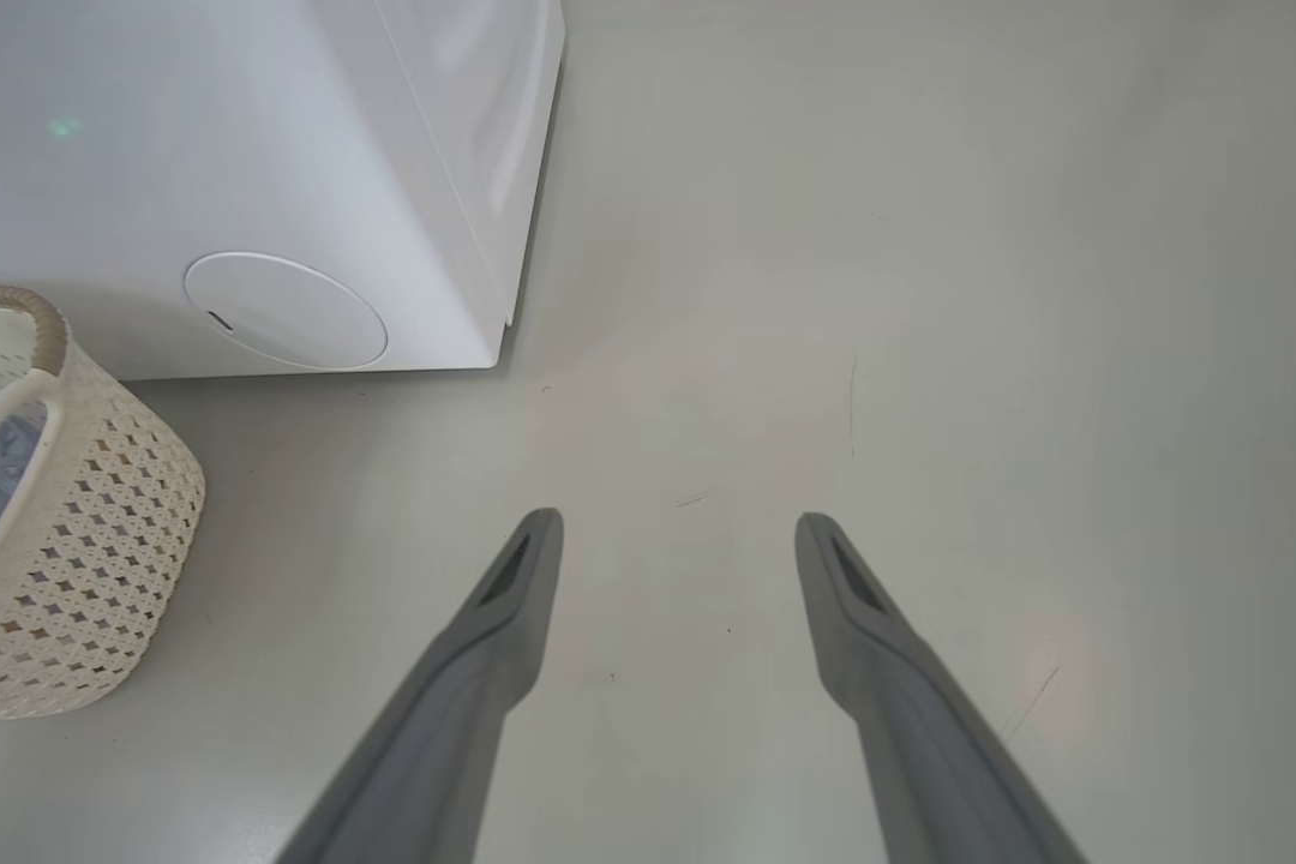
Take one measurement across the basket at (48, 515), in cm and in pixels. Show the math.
True span: about 20.7 cm
Opposite edges: (48, 304), (48, 713)
Apparent span = 713 - 304 = 409 px
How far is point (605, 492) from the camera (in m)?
0.36
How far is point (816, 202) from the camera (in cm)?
46.1
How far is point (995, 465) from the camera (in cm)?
34.2
